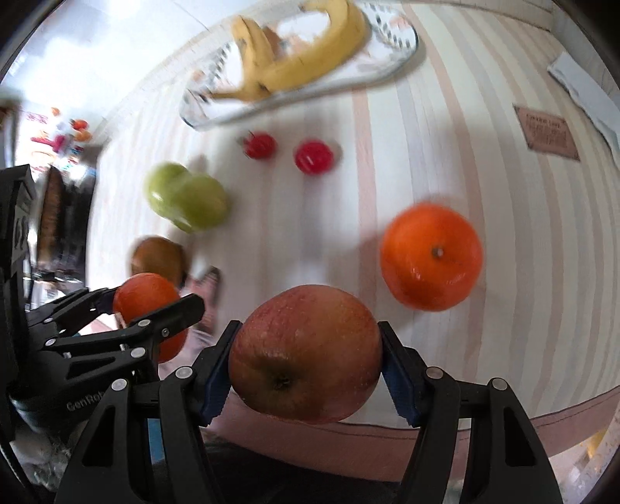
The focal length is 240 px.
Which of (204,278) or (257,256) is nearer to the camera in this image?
(257,256)

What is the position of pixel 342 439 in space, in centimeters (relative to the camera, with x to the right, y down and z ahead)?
(3.1, 16.1, 17.6)

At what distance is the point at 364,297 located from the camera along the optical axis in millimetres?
176

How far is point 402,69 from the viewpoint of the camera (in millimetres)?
163

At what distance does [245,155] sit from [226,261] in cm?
11.1

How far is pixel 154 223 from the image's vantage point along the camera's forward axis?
11.33 inches

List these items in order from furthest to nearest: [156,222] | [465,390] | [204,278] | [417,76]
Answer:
[156,222] → [204,278] → [417,76] → [465,390]

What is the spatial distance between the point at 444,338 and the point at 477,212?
9.7cm

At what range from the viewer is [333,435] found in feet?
0.587

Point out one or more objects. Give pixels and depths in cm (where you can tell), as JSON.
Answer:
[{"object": "white paper", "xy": [581, 85]}, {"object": "red apple", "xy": [304, 355], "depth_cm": 7.6}, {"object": "brown card", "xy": [546, 132]}]

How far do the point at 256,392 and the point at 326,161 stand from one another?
0.160 metres

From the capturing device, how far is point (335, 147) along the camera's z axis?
0.188 metres

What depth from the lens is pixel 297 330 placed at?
81 millimetres

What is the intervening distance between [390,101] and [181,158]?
0.881 feet

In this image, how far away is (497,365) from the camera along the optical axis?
0.131 metres

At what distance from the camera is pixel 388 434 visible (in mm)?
161

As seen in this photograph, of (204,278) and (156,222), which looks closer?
(204,278)

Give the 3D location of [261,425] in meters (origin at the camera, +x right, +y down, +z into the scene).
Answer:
(-0.050, 0.172, 0.209)
